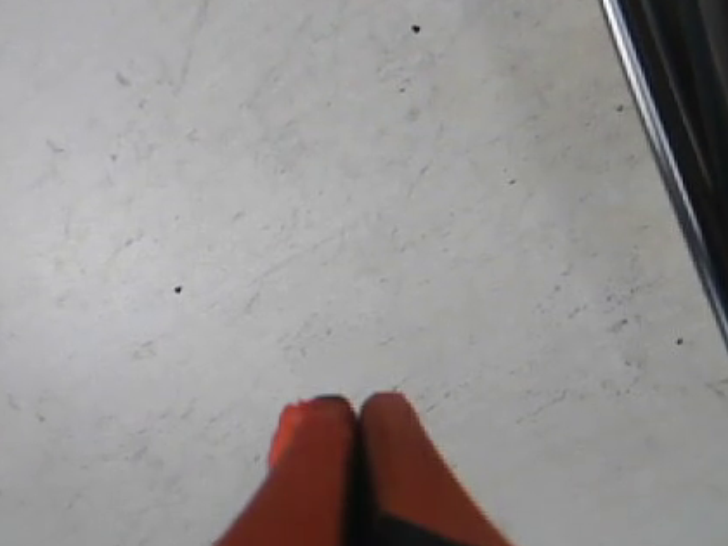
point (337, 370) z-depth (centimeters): 23
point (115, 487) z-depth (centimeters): 26
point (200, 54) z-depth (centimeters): 20
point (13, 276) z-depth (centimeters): 24
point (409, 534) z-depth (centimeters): 8
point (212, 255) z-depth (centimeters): 22
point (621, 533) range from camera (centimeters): 23
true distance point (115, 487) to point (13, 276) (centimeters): 7
